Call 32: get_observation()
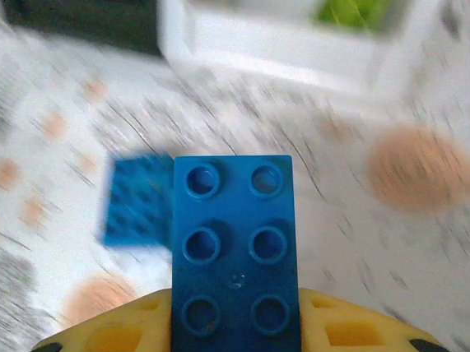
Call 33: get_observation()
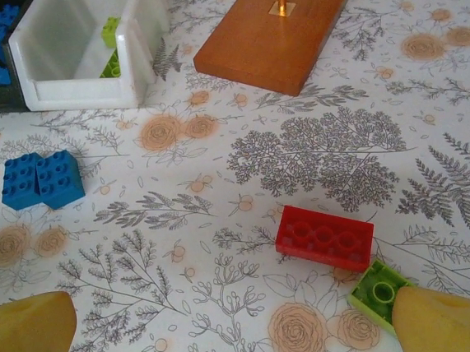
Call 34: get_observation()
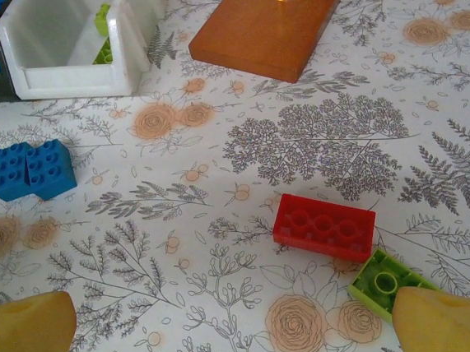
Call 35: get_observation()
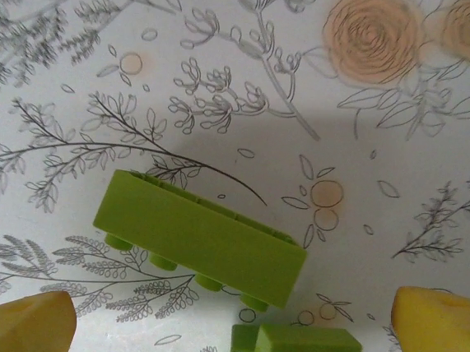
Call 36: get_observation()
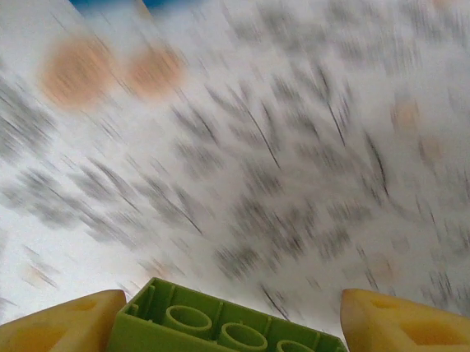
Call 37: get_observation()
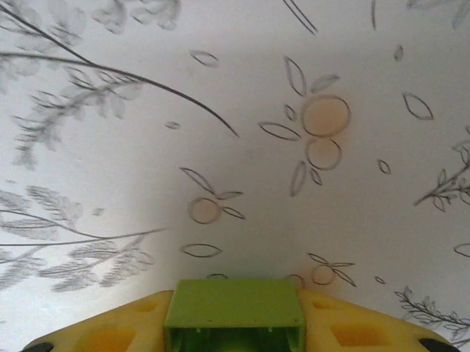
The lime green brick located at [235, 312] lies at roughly 76 mm from the camera.
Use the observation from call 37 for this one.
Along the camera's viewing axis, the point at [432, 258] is 93 mm out.
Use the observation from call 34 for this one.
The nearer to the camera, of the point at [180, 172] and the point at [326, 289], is the point at [326, 289].
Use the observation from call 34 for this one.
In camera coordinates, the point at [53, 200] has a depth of 286 mm.
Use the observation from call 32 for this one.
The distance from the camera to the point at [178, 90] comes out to 201 mm.
